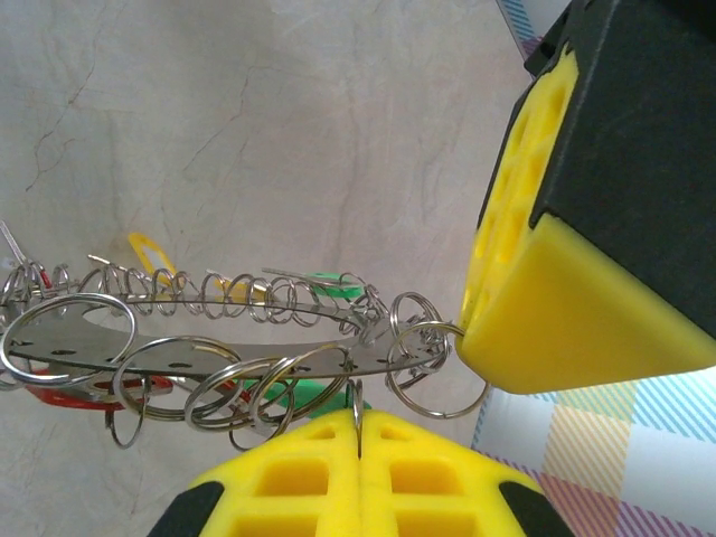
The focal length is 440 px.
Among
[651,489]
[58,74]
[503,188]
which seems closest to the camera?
[503,188]

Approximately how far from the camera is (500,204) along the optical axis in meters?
0.089

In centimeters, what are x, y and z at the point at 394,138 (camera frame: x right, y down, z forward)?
(4.0, -12.7, 42.4)

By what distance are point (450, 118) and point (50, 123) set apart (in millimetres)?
391

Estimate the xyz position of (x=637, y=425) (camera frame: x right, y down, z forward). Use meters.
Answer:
(0.335, 0.184, 0.513)

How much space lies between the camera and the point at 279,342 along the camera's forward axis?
1.107 ft

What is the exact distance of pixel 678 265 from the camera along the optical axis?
0.064m

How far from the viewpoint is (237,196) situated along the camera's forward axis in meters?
0.303

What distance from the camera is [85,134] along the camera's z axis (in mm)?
234

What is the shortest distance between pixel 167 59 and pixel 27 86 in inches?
3.05

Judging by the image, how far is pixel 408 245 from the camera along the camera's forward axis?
45.0 centimetres

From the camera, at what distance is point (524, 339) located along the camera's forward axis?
7.9 centimetres

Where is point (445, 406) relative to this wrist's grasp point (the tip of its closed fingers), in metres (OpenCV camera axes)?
(0.109, 0.128, 0.430)

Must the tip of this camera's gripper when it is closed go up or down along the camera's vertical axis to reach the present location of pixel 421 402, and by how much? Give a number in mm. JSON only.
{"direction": "down", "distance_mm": 111}

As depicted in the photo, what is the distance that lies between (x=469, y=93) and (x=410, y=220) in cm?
19.4

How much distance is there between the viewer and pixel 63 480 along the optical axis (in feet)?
0.772

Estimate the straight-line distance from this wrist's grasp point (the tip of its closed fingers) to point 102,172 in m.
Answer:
0.222

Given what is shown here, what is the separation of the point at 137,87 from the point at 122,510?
0.816ft

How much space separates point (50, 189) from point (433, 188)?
13.95 inches

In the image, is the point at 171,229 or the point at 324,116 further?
the point at 324,116

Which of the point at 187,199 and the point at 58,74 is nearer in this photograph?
the point at 58,74

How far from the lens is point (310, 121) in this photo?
0.347 meters

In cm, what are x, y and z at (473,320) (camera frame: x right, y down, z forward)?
(2.4, 1.0, 8.7)

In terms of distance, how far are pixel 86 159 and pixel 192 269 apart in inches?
3.38

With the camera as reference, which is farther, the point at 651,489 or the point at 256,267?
the point at 651,489

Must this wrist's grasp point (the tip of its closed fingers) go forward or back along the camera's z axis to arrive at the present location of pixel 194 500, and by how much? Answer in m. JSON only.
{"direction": "back", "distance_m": 0.033}

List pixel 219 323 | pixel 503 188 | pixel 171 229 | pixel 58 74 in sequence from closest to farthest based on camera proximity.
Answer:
pixel 503 188 → pixel 58 74 → pixel 171 229 → pixel 219 323
